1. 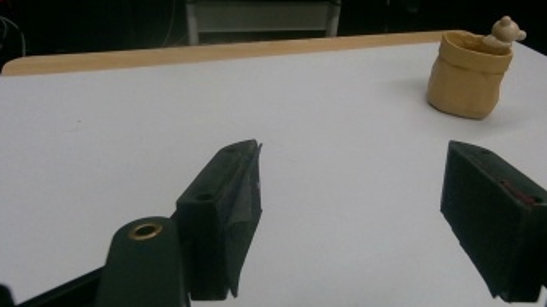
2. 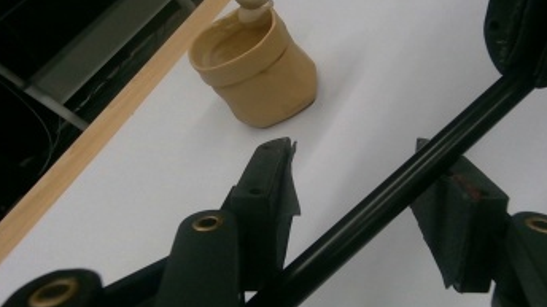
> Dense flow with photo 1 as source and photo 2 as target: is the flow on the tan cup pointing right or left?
left
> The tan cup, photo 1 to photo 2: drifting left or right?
left
